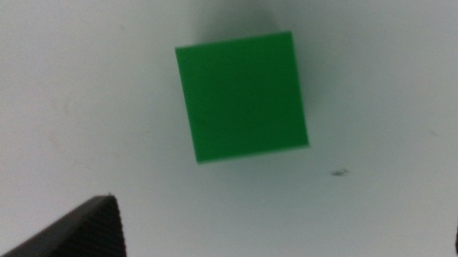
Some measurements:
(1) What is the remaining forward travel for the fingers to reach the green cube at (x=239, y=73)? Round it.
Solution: 3 inches
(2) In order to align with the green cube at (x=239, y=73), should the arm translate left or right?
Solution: left
